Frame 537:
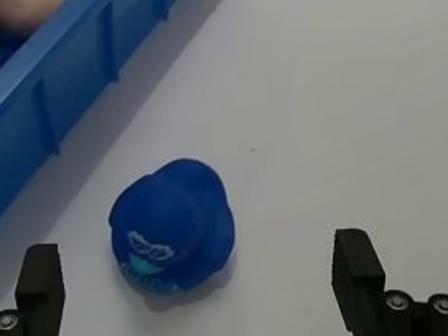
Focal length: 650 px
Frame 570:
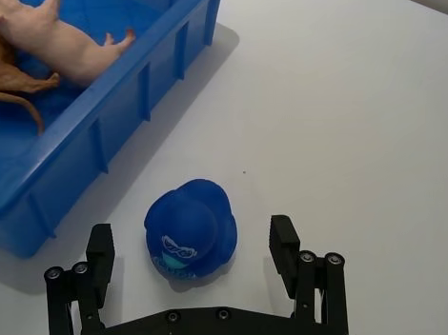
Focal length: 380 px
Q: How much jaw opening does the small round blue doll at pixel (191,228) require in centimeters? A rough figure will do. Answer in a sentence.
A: A gripper closing on the small round blue doll at pixel (191,228) needs an opening of about 5 centimeters.
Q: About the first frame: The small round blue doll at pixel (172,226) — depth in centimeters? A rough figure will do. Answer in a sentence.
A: The small round blue doll at pixel (172,226) sits 22 centimeters from the camera.
